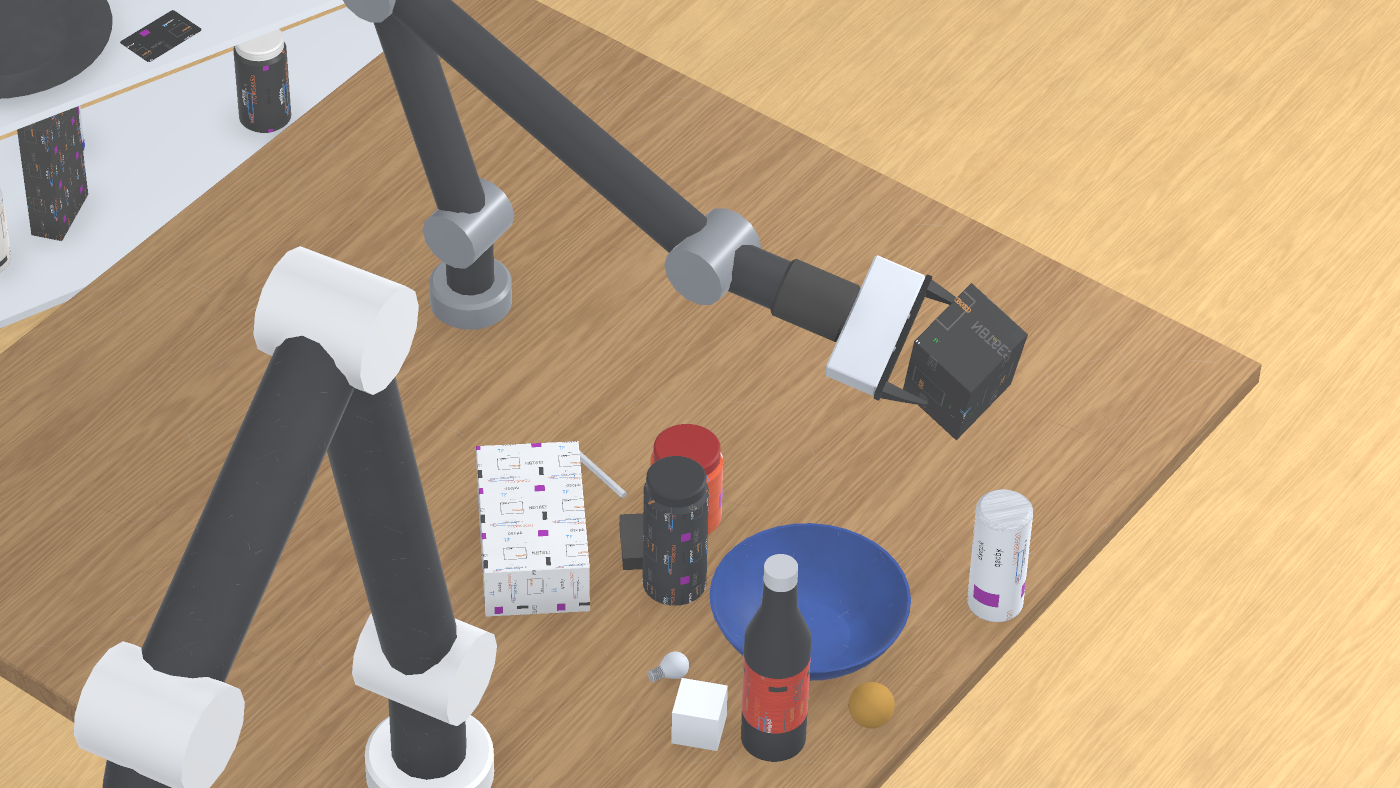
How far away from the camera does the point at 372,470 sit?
3.261 metres

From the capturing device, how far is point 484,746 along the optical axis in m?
3.662

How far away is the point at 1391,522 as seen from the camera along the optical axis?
477.6 cm

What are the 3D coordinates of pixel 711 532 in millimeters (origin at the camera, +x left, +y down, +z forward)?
(-11, 133, 3893)

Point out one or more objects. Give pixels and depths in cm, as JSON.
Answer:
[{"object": "jar", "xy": [675, 530], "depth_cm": 375.3}, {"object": "bulb", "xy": [670, 667], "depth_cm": 375.2}]

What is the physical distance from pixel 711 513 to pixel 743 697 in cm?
26.0

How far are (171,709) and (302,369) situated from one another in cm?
28.1

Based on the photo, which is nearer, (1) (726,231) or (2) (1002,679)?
(1) (726,231)

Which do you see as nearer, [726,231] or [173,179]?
[726,231]

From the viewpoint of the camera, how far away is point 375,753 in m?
3.654

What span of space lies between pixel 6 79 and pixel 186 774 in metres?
1.952

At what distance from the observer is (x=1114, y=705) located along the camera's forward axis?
4.567 metres

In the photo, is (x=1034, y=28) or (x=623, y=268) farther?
(x=1034, y=28)

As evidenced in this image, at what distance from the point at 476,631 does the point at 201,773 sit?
1.727ft

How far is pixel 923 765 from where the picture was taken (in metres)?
4.501

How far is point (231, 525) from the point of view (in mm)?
3073

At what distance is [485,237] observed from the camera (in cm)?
401.8

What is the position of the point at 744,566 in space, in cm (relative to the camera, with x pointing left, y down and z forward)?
(-4.2, 16.3, 382.1)
